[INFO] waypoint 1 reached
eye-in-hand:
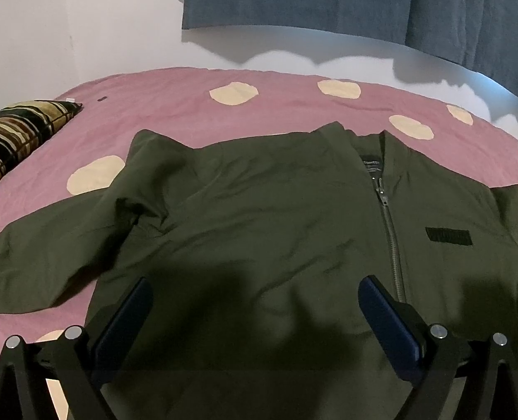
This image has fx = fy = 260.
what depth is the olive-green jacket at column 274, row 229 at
24.9 centimeters
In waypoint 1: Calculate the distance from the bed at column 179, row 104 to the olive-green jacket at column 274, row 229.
36.8 centimeters
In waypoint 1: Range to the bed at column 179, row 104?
47.1 centimeters
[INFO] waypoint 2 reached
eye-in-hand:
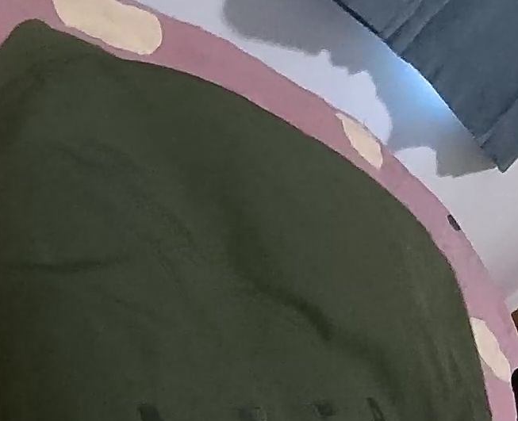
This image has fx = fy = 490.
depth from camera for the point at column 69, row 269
11.0 centimeters
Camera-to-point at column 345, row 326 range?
15.8 centimeters
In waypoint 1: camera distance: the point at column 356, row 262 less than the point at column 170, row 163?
yes
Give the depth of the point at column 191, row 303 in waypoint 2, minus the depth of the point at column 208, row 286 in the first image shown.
-7.7 centimeters
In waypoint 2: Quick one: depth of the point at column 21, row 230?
11.7 centimeters
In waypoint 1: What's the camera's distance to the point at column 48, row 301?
15.7 centimeters
